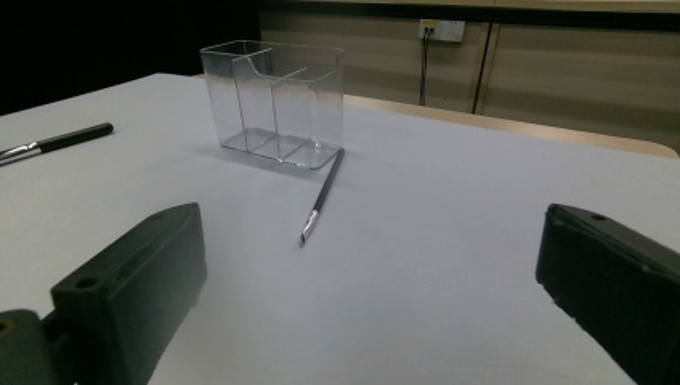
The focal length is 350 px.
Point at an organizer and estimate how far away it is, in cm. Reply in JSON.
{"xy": [275, 81], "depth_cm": 29.9}
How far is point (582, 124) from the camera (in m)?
1.279
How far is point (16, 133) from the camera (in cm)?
41.1
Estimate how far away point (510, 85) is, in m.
1.336
